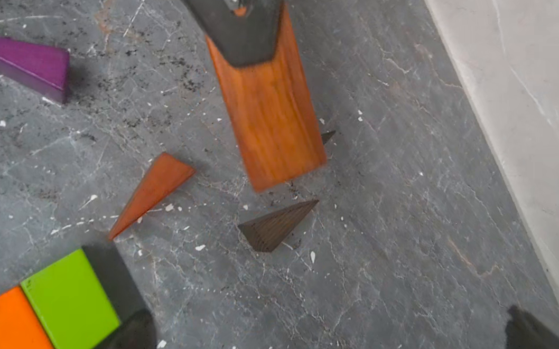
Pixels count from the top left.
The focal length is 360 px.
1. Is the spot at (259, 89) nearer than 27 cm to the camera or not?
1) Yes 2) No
1)
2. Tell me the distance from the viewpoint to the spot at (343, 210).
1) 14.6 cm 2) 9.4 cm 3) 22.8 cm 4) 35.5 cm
4)
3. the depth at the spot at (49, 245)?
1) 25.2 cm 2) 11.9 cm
1)
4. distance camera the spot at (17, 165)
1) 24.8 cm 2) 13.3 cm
1)
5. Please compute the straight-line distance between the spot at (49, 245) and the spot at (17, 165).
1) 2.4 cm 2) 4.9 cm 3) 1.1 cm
2)
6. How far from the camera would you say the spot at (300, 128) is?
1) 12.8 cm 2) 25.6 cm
1)
